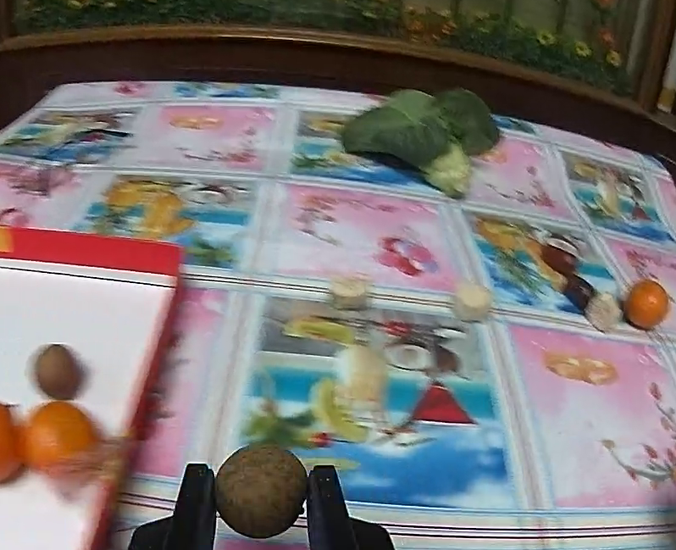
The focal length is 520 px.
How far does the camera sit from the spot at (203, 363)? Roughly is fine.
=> 244 millimetres
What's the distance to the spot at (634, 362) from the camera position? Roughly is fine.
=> 296 millimetres
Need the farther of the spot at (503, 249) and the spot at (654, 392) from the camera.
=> the spot at (503, 249)
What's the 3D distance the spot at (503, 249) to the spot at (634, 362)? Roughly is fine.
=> 130 millimetres
